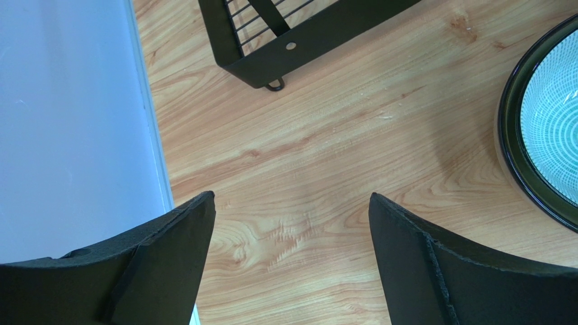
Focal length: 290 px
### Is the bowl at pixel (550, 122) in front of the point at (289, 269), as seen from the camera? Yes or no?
Yes.

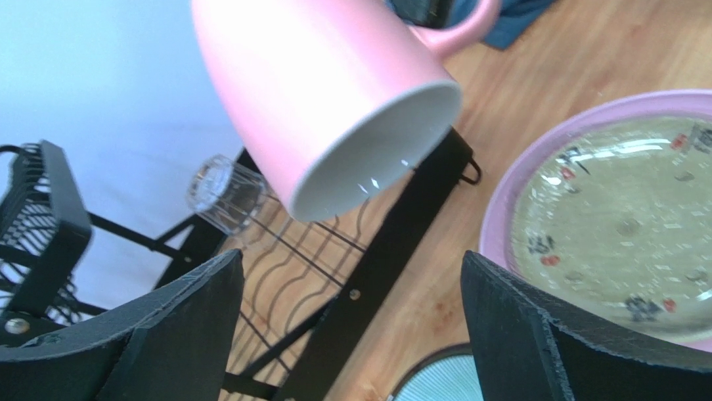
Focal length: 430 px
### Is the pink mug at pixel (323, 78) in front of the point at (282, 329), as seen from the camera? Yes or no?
Yes.

